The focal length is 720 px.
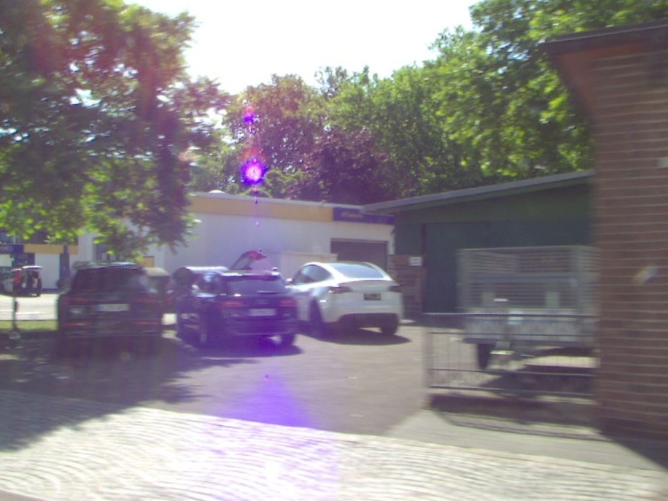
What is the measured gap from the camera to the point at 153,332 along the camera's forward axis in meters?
12.0

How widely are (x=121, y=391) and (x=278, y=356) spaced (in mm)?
3836

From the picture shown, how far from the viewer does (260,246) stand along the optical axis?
30.5 m

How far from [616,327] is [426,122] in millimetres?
39732

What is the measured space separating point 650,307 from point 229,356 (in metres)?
7.32

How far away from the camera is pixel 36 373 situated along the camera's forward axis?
9.97 meters

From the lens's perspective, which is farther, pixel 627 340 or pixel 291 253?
pixel 291 253

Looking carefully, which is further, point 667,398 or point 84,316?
point 84,316

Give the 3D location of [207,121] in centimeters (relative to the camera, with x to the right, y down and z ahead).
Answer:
(-299, -290, 1662)

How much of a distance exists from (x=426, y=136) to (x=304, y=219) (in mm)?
16427

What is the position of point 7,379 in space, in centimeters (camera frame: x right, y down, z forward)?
(-449, 170, 938)

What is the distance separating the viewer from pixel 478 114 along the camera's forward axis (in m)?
23.4

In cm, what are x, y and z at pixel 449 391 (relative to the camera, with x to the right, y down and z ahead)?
(123, 147, 790)

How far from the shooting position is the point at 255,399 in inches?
327

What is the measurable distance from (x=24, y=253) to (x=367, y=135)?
92.8 feet

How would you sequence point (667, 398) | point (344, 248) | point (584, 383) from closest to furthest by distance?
1. point (667, 398)
2. point (584, 383)
3. point (344, 248)

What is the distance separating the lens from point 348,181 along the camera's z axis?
39208 mm

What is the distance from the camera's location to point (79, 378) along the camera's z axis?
379 inches

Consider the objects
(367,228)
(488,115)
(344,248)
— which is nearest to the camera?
(488,115)

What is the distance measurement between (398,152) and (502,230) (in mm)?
25058

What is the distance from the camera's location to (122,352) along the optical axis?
1266 centimetres

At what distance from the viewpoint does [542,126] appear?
21437 mm

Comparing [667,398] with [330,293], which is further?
[330,293]
